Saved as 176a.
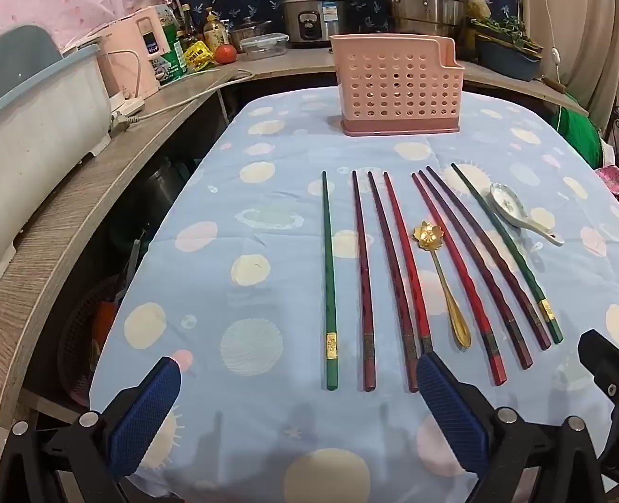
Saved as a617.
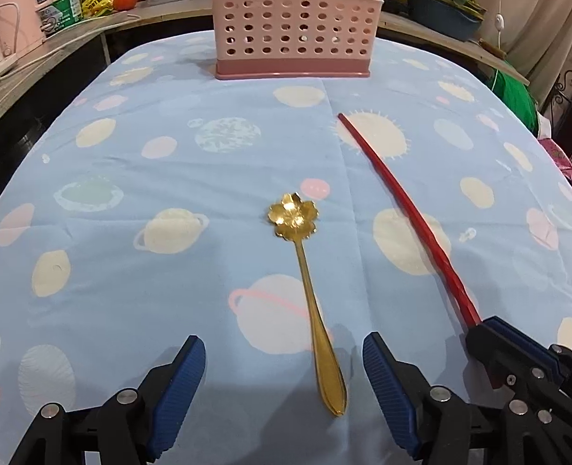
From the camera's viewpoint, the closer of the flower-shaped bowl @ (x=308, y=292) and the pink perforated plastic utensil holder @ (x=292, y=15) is the flower-shaped bowl.
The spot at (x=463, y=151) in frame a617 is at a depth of 234mm.
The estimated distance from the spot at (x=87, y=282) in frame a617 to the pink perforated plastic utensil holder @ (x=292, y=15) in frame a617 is 299mm.
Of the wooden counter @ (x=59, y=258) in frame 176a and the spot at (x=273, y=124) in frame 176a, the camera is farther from the spot at (x=273, y=124) in frame 176a.
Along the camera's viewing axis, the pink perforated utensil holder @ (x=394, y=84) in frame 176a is 336mm out.
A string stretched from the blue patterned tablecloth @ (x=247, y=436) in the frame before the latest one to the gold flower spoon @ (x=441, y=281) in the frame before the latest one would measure 185mm.
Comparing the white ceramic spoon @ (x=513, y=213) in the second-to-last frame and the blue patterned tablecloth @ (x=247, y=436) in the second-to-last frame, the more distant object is the white ceramic spoon.
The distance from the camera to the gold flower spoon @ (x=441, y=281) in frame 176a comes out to 216mm.
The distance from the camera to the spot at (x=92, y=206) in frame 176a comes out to 246mm.
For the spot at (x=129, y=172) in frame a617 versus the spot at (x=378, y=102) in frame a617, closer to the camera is the spot at (x=129, y=172) in frame a617.
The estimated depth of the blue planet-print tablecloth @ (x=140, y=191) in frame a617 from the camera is 182mm.
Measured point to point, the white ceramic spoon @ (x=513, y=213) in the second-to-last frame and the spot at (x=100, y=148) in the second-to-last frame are 584mm apart.
